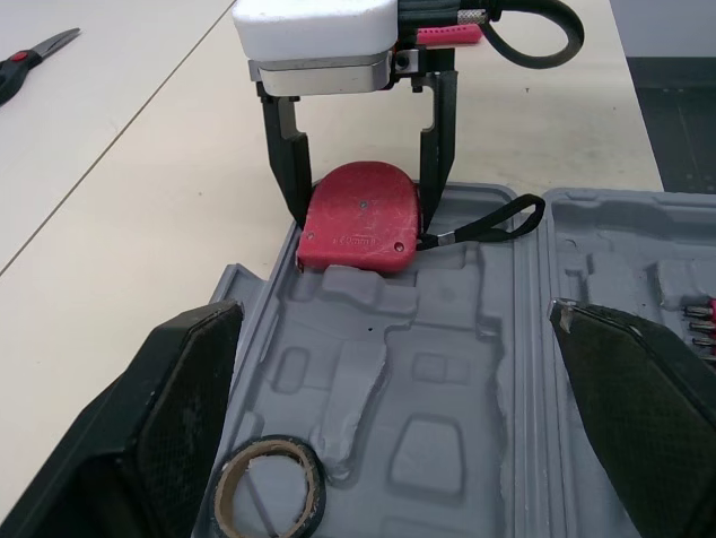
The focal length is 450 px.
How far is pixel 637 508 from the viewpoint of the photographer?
7.1 centimetres

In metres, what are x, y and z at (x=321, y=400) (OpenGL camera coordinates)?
(-0.015, -0.056, -0.189)

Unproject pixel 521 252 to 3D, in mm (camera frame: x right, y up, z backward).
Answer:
(77, 8, -208)

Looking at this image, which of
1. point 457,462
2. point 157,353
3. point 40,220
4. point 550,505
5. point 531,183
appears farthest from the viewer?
point 40,220

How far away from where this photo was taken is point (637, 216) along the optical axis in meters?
0.223

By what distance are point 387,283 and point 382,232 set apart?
0.086 ft

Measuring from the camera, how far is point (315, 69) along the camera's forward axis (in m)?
0.138

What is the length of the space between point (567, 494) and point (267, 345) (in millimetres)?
130

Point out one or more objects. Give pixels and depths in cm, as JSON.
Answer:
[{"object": "tape roll", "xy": [265, 449], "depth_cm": 17.4}]

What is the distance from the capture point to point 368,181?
0.228 meters

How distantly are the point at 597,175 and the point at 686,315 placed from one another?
0.108 m

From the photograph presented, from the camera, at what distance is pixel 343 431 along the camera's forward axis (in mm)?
171

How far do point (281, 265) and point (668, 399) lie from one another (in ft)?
0.597

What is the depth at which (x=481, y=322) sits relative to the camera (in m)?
0.199

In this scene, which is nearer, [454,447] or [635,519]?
[635,519]

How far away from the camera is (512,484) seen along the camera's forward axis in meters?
0.151

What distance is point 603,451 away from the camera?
0.264 feet

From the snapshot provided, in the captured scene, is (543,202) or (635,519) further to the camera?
(543,202)
